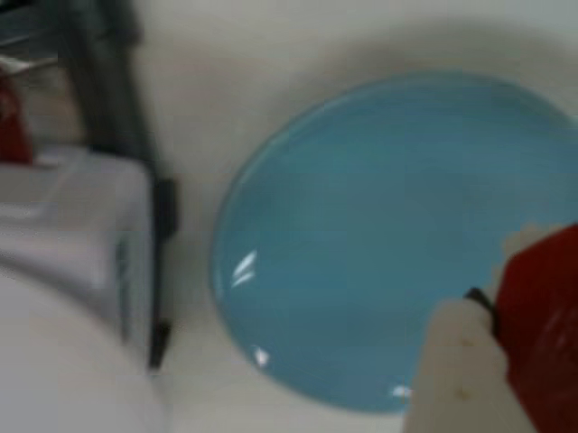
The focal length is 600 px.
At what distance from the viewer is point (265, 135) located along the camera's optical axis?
0.761 feet

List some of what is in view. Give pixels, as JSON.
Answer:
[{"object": "blue dish", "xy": [361, 244]}, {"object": "dark-red sushi", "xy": [542, 317]}, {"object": "train car", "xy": [72, 234]}]

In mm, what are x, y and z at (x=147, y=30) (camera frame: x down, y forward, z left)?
(-67, 212, 59)

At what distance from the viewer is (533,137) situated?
0.225 m

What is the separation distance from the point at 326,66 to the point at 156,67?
0.063 metres

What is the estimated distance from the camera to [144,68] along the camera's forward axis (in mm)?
218

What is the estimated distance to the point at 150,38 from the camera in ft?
0.701

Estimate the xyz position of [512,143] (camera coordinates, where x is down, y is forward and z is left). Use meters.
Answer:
(-0.027, 0.226, -0.079)

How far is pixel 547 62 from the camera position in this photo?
0.722 ft

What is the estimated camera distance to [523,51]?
0.218 m

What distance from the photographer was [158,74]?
0.219 m

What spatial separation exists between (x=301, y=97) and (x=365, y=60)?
0.028 metres

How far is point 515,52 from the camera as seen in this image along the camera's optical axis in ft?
0.716
